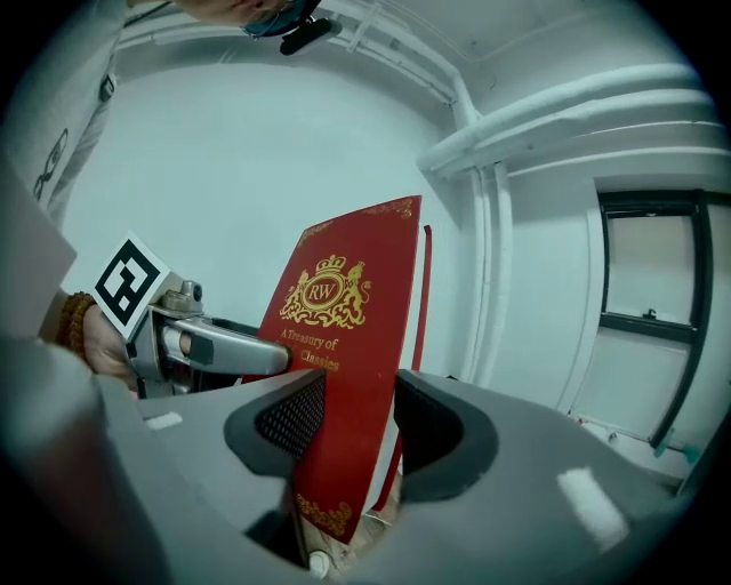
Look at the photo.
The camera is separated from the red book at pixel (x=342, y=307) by 124 millimeters.
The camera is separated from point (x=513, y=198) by 1030 millimeters.
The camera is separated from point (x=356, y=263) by 135 millimeters.
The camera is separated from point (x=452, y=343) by 1601 millimeters.
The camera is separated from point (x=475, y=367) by 1185 millimeters.
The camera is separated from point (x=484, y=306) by 1178 millimeters.
